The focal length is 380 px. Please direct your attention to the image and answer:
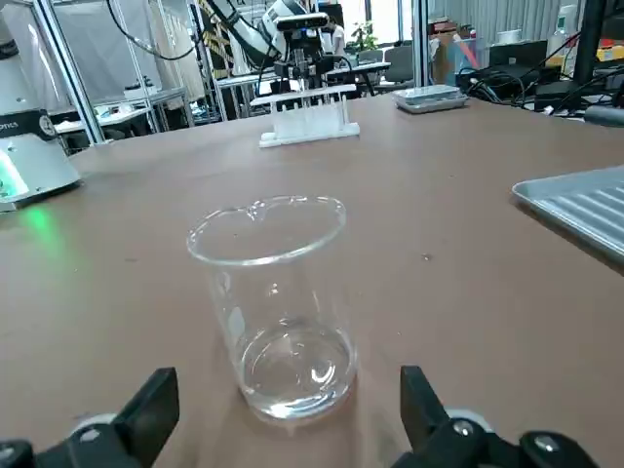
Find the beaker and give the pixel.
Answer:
[284, 312]

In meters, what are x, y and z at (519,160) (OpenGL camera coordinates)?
(0.282, 0.103, -0.514)

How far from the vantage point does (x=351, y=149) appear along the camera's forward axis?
70.7cm

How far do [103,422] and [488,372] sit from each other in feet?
0.61

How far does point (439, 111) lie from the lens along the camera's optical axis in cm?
92.2

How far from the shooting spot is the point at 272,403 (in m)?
0.20

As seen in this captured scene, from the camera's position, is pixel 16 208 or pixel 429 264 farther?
pixel 16 208

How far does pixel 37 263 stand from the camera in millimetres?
434

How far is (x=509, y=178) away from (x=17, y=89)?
0.79 metres

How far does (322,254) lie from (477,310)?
11.1 centimetres

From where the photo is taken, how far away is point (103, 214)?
1.880ft

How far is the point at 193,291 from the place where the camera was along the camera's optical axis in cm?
32.8

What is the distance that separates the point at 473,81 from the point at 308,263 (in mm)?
1023

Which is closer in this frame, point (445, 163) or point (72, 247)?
point (72, 247)

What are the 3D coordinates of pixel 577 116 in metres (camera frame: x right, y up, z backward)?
(0.504, 0.227, -0.713)

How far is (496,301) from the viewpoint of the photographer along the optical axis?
0.26 m

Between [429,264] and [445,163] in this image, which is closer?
[429,264]

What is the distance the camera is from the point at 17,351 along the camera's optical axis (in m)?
0.28
